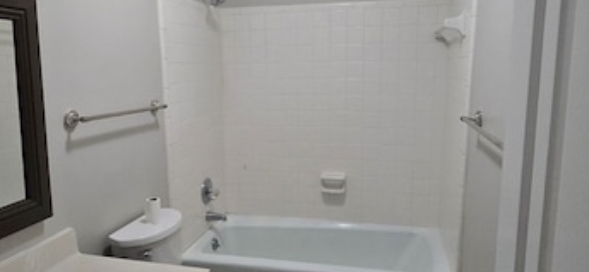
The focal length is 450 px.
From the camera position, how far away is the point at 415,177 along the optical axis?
299 cm

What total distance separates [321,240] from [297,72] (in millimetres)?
1166

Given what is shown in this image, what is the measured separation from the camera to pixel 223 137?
3256 millimetres

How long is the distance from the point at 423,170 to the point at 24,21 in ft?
7.75

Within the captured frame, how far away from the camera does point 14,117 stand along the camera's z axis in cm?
148

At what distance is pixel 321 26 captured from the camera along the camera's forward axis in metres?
3.01

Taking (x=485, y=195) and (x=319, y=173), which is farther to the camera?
(x=319, y=173)

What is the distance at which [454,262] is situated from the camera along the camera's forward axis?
2.36 metres

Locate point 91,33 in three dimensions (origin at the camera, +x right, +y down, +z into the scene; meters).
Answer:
(-0.83, -0.42, 1.84)

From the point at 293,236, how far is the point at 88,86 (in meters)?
1.82

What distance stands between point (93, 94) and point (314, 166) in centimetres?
168

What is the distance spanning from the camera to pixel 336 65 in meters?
3.03

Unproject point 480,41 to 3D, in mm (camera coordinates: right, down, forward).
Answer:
(771, -391, 1927)

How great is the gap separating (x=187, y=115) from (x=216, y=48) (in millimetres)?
635

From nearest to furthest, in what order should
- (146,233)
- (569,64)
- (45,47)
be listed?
(569,64), (45,47), (146,233)

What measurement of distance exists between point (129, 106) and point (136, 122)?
0.09 meters

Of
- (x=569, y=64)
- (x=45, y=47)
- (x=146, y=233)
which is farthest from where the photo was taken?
(x=146, y=233)

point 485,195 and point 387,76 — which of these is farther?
point 387,76

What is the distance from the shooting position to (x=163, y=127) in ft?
7.87

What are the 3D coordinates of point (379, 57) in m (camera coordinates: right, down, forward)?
(0.54, -0.50, 2.95)

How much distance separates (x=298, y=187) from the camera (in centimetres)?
322

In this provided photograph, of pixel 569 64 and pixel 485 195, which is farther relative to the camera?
pixel 485 195

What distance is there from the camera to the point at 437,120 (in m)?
2.90
